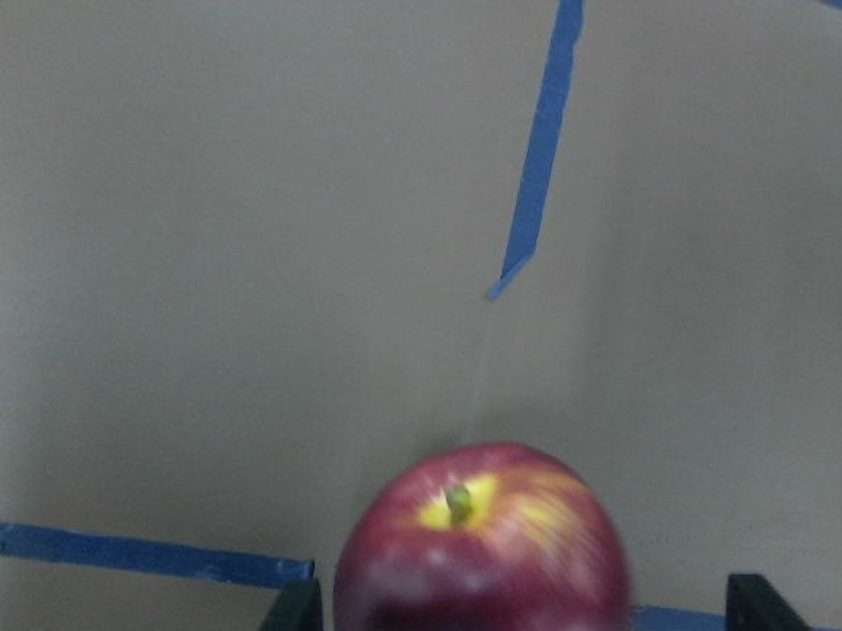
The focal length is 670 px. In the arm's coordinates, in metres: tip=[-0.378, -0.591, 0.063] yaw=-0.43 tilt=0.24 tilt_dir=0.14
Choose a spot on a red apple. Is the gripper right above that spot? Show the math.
Red apple: at (481, 576)
Going straight down, the gripper lands at: (487, 550)
Offset right in the picture ≈ -0.002 m
Offset up in the picture ≈ -0.006 m
Picture right, in the arm's axes = (cos(yaw), sin(yaw)) = (cos(-0.43), sin(-0.43)) = (0.909, -0.417)
Picture up, in the arm's axes = (-sin(yaw), cos(yaw)) = (0.417, 0.909)
Move = offset right · picture right + offset up · picture up = -0.002 · (0.909, -0.417) + (-0.006) · (0.417, 0.909) = (-0.004, -0.005) m
Goal = tip + move = (-0.378, -0.591) + (-0.004, -0.005) = (-0.382, -0.596) m
Distance to move = √((-0.004)² + (-0.005)²) = 0.006 m
Lined up (within 0.02 m)? 0.006 < 0.02, so yes
